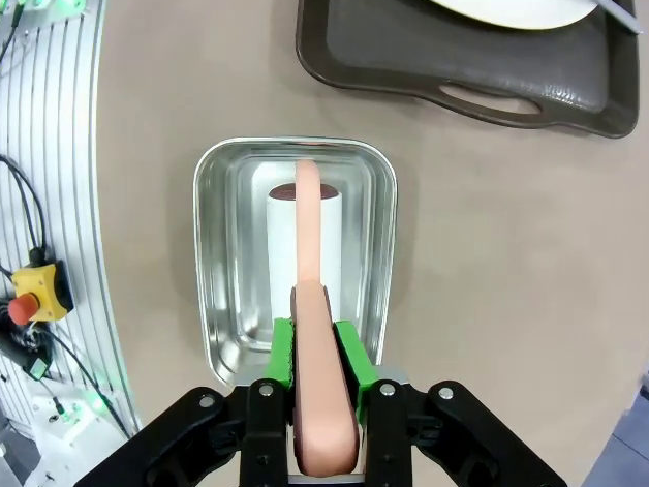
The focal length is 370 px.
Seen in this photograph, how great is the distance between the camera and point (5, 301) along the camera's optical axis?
1.542ft

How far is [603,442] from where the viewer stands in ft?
1.132

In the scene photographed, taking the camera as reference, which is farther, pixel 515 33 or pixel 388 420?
pixel 515 33

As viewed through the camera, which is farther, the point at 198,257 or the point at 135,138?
the point at 135,138

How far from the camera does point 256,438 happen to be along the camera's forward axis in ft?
0.272

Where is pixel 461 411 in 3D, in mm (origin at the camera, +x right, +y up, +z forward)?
(39, -47, 93)

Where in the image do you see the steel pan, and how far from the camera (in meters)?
(217, 305), 0.276 meters

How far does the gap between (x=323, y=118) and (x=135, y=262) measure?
0.660 feet

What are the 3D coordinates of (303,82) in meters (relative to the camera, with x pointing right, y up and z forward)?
(-0.016, 0.120, 0.260)

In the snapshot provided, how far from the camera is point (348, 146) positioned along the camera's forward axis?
22.0 cm

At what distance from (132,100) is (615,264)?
1.514 ft

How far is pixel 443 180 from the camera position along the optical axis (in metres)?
0.275

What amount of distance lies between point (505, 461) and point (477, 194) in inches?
9.29

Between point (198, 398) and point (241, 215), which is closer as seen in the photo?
point (198, 398)

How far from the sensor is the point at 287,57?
0.255 metres

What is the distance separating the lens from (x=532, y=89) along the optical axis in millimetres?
246

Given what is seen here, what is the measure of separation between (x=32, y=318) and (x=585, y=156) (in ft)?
2.316

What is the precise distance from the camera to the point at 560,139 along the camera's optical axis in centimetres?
26.0
